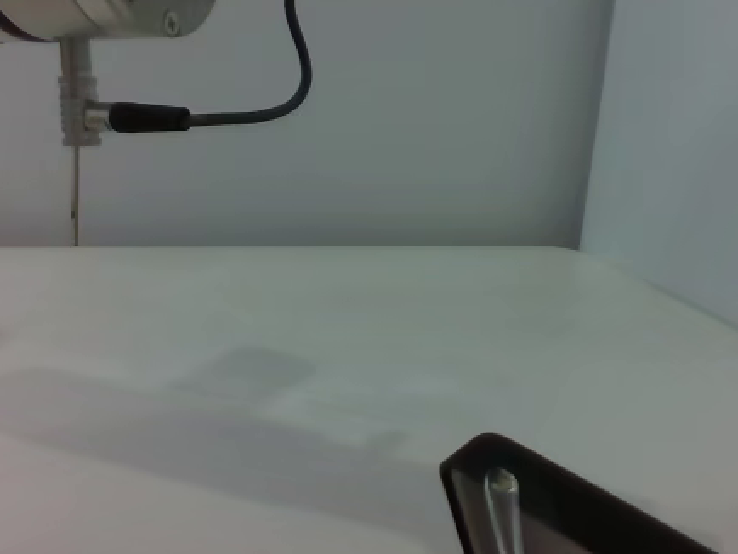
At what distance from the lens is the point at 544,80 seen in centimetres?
71.7

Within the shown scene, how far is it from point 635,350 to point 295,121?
0.26m

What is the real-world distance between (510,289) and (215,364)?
0.747ft

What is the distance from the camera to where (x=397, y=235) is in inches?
28.21

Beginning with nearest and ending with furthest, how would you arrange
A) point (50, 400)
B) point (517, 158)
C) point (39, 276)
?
1. point (50, 400)
2. point (39, 276)
3. point (517, 158)

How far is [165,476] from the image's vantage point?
0.37m

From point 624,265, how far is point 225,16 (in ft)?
1.05

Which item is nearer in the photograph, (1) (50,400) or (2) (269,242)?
(1) (50,400)

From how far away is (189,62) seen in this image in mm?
611

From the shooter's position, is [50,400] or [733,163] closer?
[50,400]

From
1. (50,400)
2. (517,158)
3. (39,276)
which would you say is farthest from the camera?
(517,158)

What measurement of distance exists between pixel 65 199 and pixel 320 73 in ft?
0.56

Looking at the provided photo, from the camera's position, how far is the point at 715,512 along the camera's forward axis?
0.38 meters

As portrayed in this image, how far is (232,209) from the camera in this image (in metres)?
0.66

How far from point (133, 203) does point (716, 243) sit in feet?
1.17

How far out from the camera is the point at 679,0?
25.18 inches

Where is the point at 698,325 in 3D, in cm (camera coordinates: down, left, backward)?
(2.9, -19.5, -60.2)

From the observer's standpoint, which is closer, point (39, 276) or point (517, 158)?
point (39, 276)

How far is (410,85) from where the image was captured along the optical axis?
67.8 cm

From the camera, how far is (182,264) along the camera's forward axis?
0.61 m

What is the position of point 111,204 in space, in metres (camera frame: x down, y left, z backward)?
(-0.043, 0.153, -0.628)

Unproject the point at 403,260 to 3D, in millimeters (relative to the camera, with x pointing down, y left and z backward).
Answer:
(-11, -23, -670)

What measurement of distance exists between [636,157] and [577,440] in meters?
0.32
